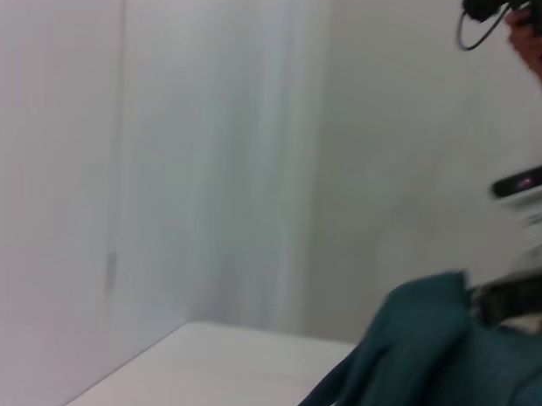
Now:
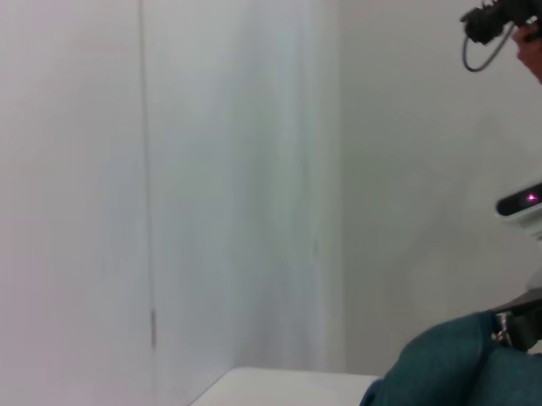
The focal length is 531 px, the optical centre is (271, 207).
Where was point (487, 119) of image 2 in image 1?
[472, 100]
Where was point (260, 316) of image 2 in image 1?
[224, 273]
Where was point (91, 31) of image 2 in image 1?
out of view
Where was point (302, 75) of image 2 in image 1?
[292, 31]
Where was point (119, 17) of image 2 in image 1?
out of view
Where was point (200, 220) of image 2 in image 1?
[170, 166]
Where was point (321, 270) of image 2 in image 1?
[290, 234]
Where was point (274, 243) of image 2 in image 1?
[246, 201]
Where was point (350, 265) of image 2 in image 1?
[320, 233]
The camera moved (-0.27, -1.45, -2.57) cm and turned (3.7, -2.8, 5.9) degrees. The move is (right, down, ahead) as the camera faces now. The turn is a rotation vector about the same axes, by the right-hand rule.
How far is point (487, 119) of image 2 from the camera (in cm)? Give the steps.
Match in image 1: (472, 100)
Lens distortion: small
With the camera's turn undone = (472, 100) rotated by (-3.7, 2.8, -5.9) degrees = (489, 112)
Shift in y = 112 - 119 = -7 px, too small to triangulate
Depth ~ 165.2 cm
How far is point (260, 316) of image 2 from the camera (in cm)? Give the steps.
Match in image 1: (224, 273)
Lens distortion: small
With the camera's turn undone = (224, 273) rotated by (-3.7, 2.8, -5.9) degrees = (259, 311)
Shift in y = 311 - 316 = -5 px, too small to triangulate
Depth ~ 99.5 cm
